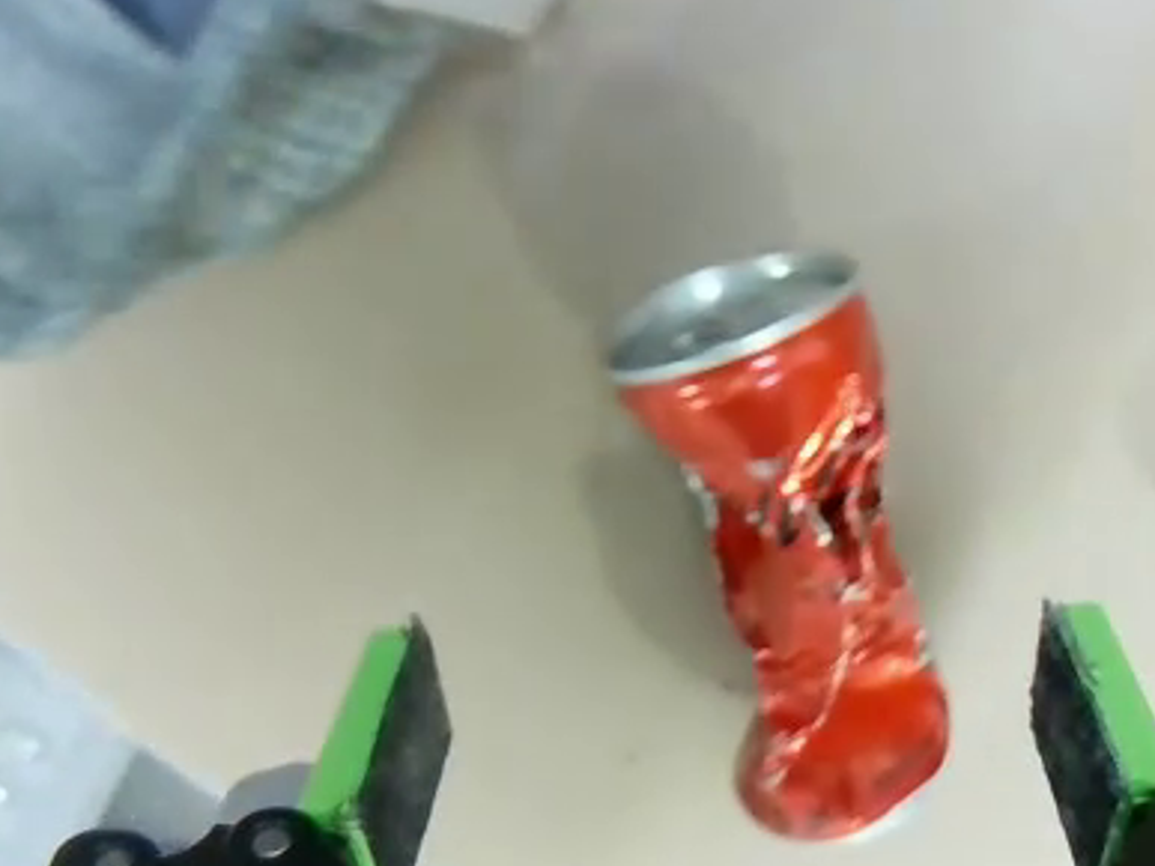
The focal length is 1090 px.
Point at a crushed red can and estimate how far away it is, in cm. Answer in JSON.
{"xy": [747, 365], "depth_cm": 18.3}
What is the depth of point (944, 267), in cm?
23.0
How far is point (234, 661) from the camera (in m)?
0.256
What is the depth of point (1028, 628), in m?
0.264
